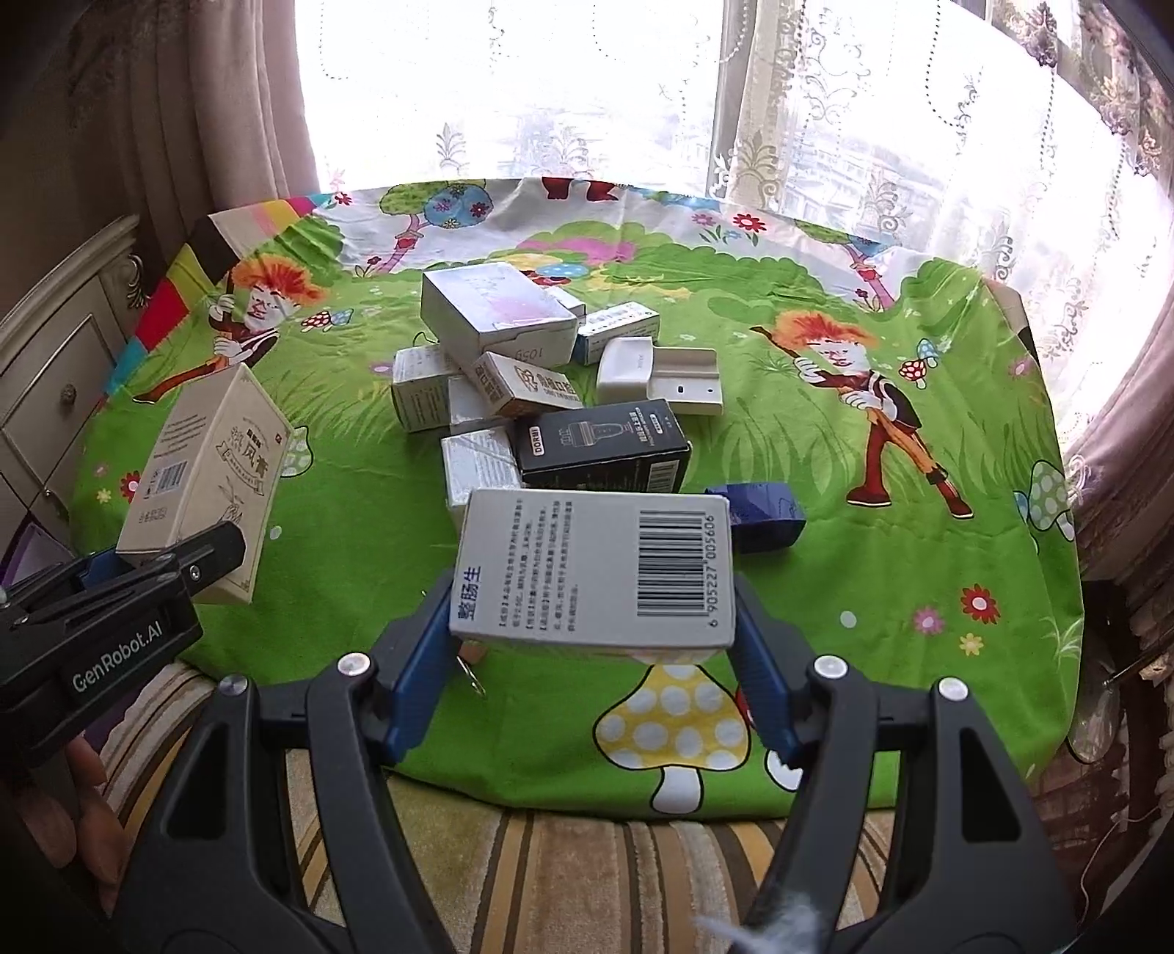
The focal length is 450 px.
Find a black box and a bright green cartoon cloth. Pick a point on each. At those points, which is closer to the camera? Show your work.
Black box: pixel (633, 445), depth ≈ 21.8 cm
Bright green cartoon cloth: pixel (878, 382), depth ≈ 33.8 cm
Comparison: 21.8 < 33.8
Answer: black box
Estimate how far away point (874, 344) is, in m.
0.39
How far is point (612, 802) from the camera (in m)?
0.13
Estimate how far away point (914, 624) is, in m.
0.19
